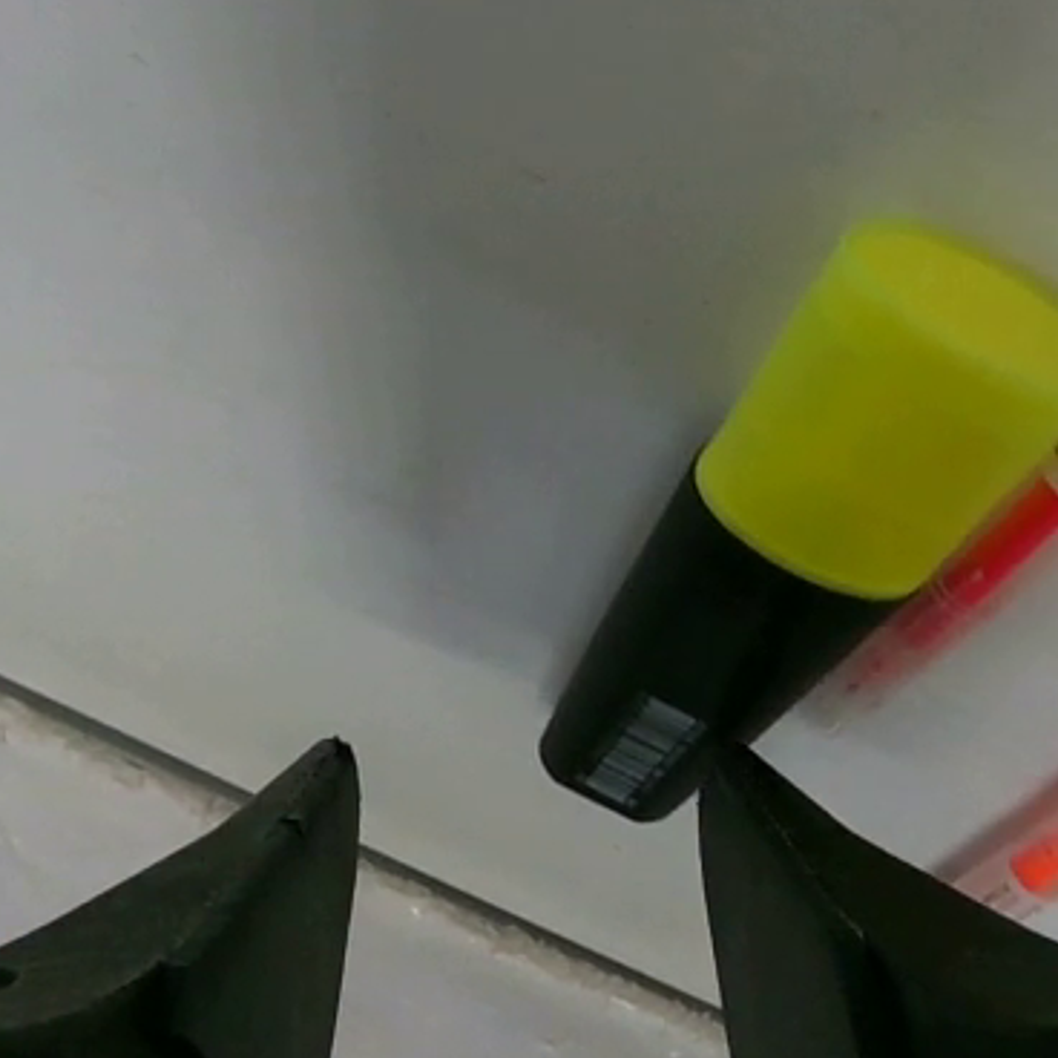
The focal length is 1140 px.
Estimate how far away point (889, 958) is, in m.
0.076
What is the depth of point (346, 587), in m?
0.176
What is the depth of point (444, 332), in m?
0.130
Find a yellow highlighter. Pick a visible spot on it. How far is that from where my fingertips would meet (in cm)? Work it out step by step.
Where the fingertips would meet: pixel (528, 760), depth ≈ 14.9 cm
Yellow highlighter: pixel (927, 372), depth ≈ 9.5 cm
Forward = object depth − fingertip depth = 9.5 − 14.9 = -5.4 cm
Right of the fingertips ≈ 3.5 cm
Down from the fingertips ≈ -4.0 cm
Straight-line distance = √(forward² + right² + down²) = √((-5.4)² + 3.5² + (-4.0)²) = 7.6 cm
